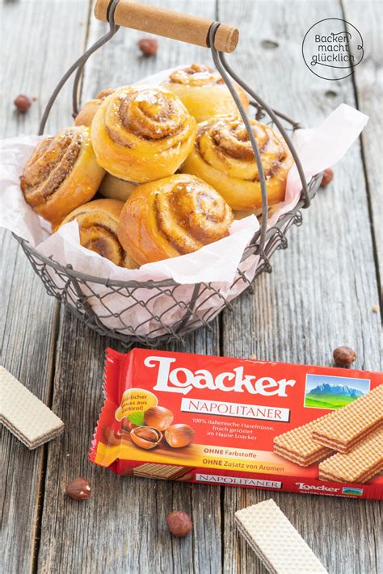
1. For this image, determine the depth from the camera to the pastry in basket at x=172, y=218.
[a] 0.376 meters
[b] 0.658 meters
[b] 0.658 meters
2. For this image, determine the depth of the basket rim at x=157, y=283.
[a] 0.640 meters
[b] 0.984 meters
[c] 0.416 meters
[a] 0.640 meters
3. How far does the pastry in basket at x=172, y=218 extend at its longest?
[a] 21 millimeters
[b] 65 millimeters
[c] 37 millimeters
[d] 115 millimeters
[b] 65 millimeters
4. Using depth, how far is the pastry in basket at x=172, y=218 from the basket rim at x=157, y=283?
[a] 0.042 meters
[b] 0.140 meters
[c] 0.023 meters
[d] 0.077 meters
[a] 0.042 meters
